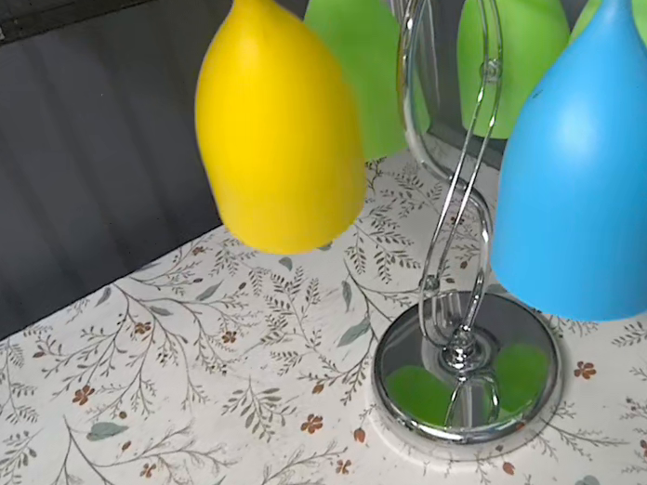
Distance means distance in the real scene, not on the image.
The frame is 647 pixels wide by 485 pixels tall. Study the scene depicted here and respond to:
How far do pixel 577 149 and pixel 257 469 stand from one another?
0.330 meters

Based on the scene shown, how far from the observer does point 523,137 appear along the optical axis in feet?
0.853

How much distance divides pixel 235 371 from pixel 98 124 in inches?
10.91

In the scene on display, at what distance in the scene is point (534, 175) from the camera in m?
0.254

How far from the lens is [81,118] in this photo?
2.098 feet

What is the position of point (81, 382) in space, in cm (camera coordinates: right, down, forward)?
(-20.4, 11.3, 57.3)

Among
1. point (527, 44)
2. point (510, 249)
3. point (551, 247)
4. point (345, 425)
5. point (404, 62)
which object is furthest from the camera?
point (345, 425)

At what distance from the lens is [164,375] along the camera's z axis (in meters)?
0.556

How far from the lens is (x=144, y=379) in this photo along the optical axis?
0.559 m

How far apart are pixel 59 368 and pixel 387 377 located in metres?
0.304

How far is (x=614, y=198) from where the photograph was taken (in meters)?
0.236

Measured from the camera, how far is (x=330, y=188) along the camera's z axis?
29.4 centimetres

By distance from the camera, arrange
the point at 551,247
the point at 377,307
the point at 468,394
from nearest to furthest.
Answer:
the point at 551,247
the point at 468,394
the point at 377,307

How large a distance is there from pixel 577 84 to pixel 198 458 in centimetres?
37.6

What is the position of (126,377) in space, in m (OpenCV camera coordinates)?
(-0.164, 0.109, 0.564)

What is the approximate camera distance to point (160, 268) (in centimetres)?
67.5

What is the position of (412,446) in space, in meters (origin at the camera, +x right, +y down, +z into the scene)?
(0.066, 0.138, 0.448)

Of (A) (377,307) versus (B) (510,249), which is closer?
(B) (510,249)

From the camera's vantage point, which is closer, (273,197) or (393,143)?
(273,197)

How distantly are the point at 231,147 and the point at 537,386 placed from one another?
11.26 inches

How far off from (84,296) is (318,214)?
49.3 cm

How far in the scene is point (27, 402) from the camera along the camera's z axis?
0.566m

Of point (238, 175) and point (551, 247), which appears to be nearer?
point (551, 247)
